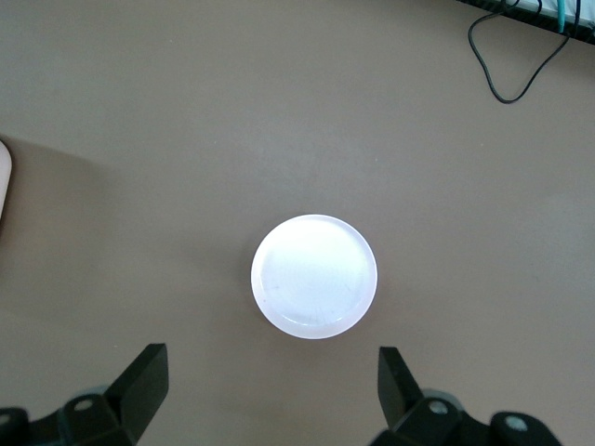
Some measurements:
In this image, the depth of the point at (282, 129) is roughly 535 mm.
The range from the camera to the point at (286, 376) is 556 mm.
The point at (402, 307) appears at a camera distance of 549 mm.
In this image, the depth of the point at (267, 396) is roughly 558 mm.
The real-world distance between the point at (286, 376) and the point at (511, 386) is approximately 351 mm.
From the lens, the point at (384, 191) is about 540 mm away.
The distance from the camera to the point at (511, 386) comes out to 556 mm.
